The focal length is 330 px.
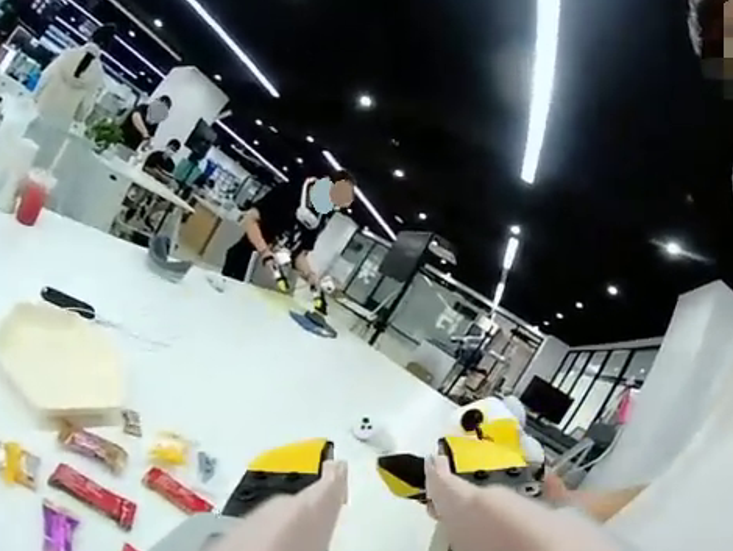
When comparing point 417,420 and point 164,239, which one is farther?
point 417,420

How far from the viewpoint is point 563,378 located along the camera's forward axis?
5.668 m

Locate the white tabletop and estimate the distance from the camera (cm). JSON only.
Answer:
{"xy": [261, 369], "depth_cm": 75.1}

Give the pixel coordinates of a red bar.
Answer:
(89, 494)

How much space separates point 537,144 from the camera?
1.990 m

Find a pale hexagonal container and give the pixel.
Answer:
(58, 359)

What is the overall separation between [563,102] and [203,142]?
3639mm

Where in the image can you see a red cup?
(31, 197)

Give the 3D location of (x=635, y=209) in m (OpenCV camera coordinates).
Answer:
(2.462, -0.632, 2.235)

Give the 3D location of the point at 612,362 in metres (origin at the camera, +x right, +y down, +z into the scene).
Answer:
(4.092, 1.436, 4.230)

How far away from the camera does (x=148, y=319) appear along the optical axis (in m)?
0.592

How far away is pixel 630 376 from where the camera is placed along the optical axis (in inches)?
133.55

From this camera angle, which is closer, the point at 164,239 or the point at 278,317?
the point at 164,239

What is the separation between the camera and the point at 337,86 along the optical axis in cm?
357.0

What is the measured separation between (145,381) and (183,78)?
19.577 feet

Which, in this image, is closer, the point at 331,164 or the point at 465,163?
the point at 465,163

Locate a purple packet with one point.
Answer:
(56,543)

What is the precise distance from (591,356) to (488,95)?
215.97 inches

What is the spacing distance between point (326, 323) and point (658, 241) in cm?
318.9

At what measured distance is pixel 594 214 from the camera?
9.046ft

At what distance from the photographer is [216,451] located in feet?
1.252

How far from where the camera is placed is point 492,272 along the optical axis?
5.740 meters
